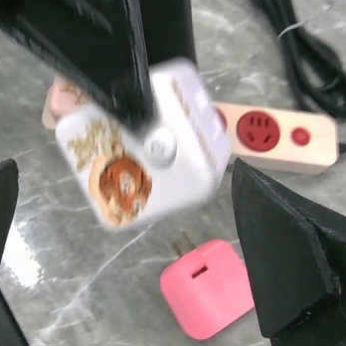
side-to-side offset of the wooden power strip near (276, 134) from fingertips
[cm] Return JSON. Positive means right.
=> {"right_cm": 12.1}
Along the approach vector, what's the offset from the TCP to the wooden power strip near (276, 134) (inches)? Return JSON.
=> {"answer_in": 4.7}
